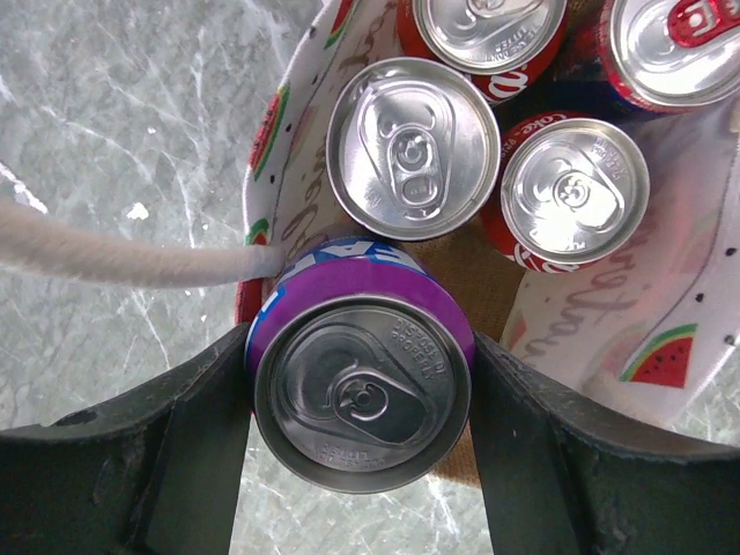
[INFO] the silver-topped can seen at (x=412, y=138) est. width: 5 cm
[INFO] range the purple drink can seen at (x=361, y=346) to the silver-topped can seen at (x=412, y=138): 7 cm
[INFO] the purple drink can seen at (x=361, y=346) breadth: 6 cm
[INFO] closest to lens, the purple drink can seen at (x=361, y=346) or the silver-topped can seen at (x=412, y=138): the purple drink can
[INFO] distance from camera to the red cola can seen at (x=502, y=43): 16 cm
